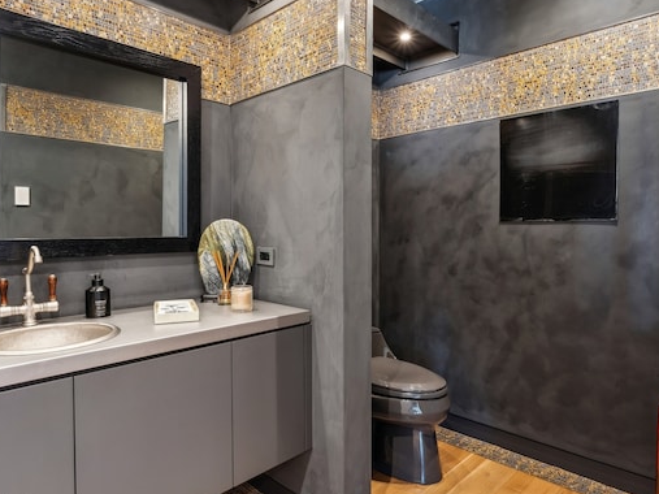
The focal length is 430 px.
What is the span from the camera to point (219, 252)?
197 centimetres

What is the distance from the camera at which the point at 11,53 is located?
5.06ft

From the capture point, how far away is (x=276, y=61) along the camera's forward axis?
193 centimetres

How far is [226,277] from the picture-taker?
195 cm

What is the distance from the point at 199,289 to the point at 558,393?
1913 mm

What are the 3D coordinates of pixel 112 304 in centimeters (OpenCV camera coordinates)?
(-89, 24, 179)

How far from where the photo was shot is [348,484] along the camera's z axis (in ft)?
5.71

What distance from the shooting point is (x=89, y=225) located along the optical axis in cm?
172

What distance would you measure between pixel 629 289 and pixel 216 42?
2302 millimetres

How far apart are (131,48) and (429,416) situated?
211 cm

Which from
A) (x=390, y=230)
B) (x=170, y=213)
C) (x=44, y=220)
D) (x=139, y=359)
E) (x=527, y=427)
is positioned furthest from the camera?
(x=390, y=230)

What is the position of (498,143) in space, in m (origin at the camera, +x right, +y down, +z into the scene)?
(0.97, -0.59, 2.45)

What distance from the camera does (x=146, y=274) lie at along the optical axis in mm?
1890

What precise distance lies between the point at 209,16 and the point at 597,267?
2.25 metres

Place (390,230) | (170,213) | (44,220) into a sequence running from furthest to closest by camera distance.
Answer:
(390,230) > (170,213) > (44,220)

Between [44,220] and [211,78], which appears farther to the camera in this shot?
[211,78]

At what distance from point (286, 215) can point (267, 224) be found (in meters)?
0.14

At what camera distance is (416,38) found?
8.30 ft

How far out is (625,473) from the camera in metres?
2.03

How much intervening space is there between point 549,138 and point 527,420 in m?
1.54

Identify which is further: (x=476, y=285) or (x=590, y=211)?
(x=476, y=285)

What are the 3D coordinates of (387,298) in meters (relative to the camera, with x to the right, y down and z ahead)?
(0.42, 0.37, 3.11)
